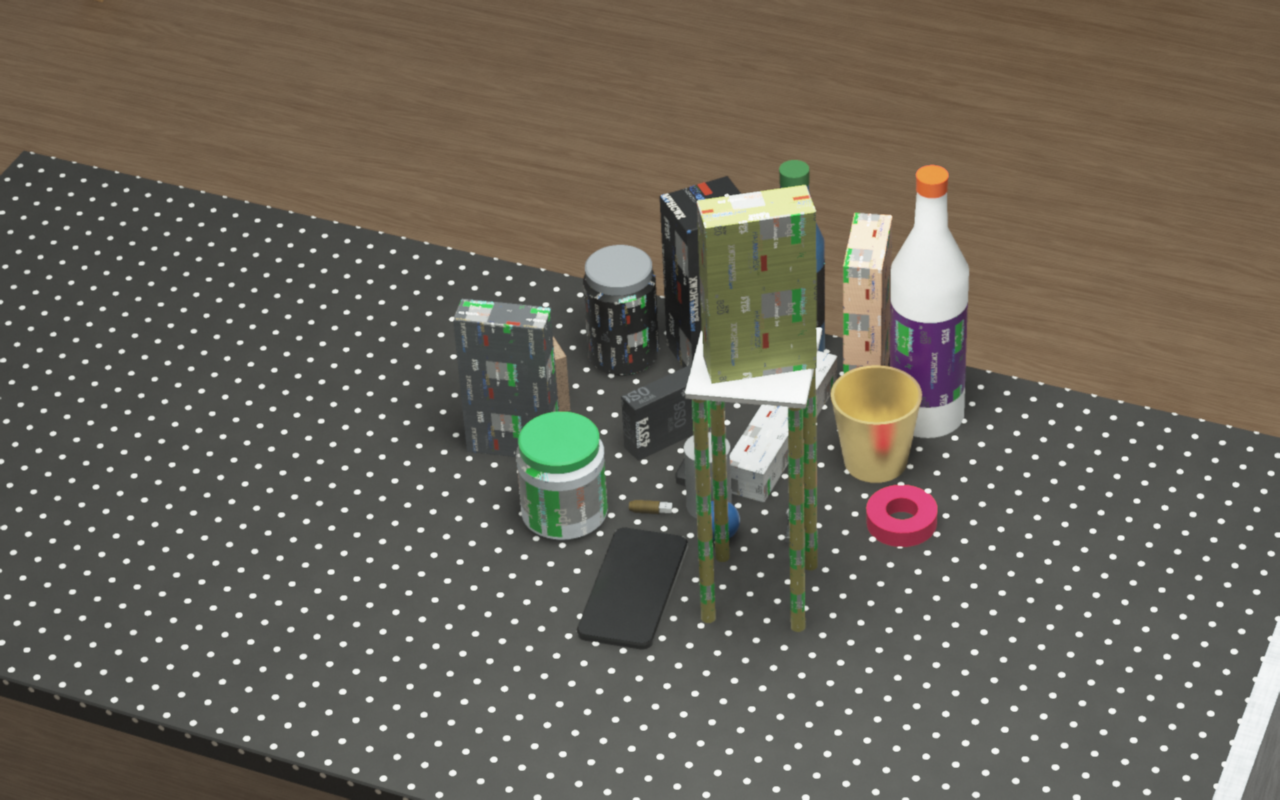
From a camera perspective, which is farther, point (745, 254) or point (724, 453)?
point (724, 453)

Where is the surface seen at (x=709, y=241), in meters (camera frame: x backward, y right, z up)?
(-2.620, 0.059, 0.135)

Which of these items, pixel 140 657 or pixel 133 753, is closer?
pixel 140 657

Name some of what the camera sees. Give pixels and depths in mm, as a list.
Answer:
- box [758, 284]: 2660 mm

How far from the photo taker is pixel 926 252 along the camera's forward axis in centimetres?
296.2

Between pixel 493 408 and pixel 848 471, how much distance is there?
36.0cm

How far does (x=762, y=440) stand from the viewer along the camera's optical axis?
304.3 centimetres

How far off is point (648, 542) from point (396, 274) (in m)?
0.52

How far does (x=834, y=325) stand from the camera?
443.2cm

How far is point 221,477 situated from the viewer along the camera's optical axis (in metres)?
3.10

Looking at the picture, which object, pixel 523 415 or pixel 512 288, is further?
pixel 512 288

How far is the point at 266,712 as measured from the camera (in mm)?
2844

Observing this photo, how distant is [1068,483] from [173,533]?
887 mm

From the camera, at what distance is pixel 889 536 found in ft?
9.74

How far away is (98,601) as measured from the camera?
2.97 meters

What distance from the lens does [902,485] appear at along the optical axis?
3.01 metres

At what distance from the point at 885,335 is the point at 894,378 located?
9.1cm

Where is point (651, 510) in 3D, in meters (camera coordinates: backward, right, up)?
(-3.020, 0.011, -0.109)
